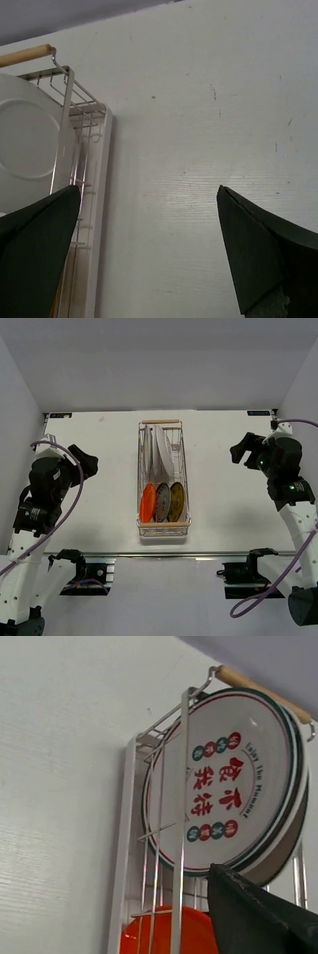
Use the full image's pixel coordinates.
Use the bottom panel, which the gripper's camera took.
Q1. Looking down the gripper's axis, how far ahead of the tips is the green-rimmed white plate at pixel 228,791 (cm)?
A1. 19.8 centimeters.

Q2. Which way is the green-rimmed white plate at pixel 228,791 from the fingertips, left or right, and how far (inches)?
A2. Probably 4.8 inches to the right.

